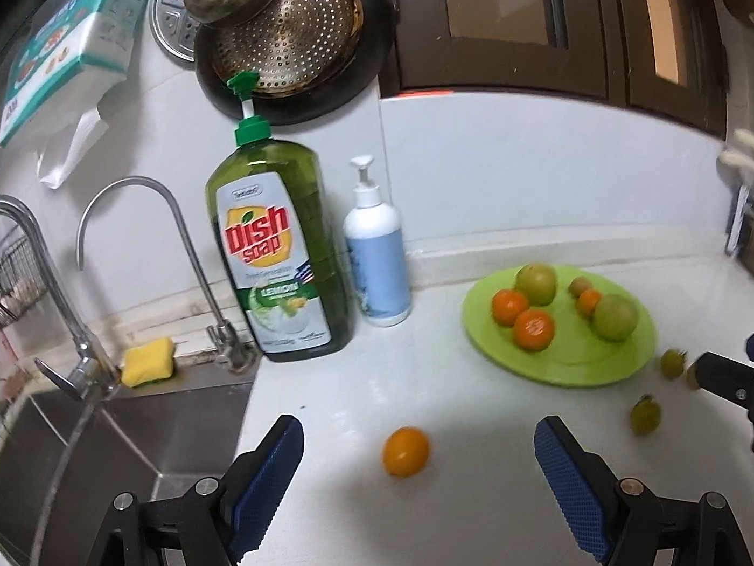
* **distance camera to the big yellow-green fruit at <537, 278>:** 35.3 centimetres
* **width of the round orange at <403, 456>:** 3.3 centimetres
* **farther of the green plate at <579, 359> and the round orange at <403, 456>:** the green plate
